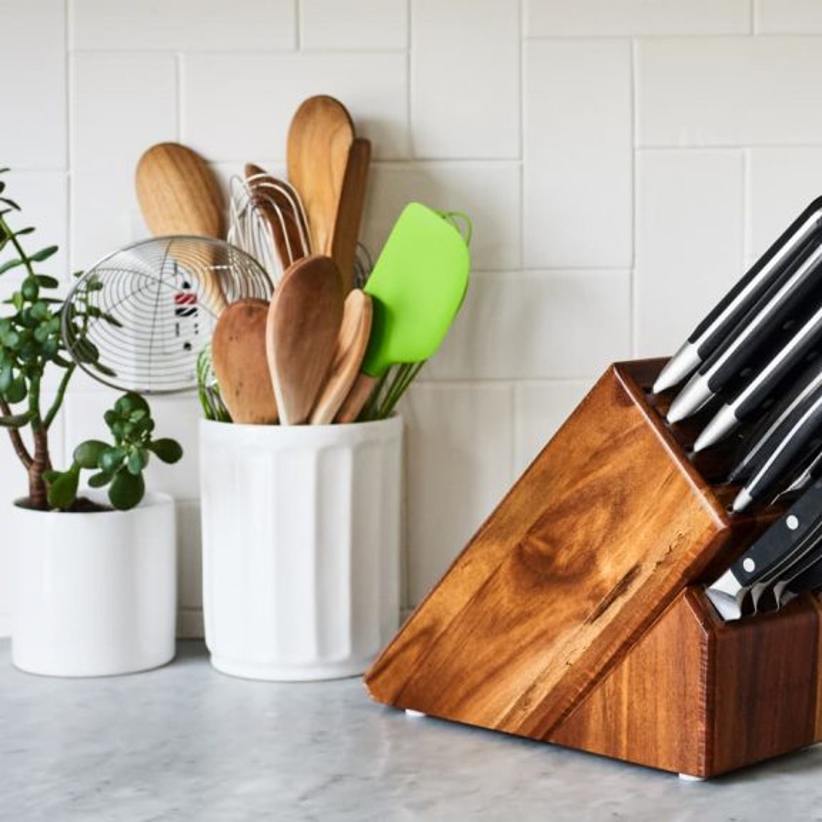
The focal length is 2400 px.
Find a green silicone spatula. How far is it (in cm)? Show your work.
Position in the image: (410, 297)
Endpoints: (354, 420), (441, 219)
Size in the image = sqrt((441 - 354)^2 + (420 - 219)^2) = 219 px
True size: about 12.8 cm
Distance = focal length * true size / size in the image = 2400 * 12.8 / 219 = 140.3 cm
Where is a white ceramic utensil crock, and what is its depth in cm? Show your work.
Position in the image: (301, 547)
Endpoints: (293, 680), (307, 427)
Size in the image = sqrt((307 - 293)^2 + (680 - 427)^2) = 253 px
True size: about 14.6 cm
Distance = focal length * true size / size in the image = 2400 * 14.6 / 253 = 138.5 cm
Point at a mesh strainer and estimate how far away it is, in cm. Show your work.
Position in the image: (156, 310)
Endpoints: (74, 357), (249, 256)
Size in the image = sqrt((249 - 74)^2 + (357 - 256)^2) = 202 px
True size: about 12.3 cm
Distance = focal length * true size / size in the image = 2400 * 12.3 / 202 = 146.1 cm
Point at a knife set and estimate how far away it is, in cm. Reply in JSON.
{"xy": [689, 528], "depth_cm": 121.9}
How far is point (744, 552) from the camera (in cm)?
122.7
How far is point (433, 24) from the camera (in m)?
1.48
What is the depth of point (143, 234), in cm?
148.5
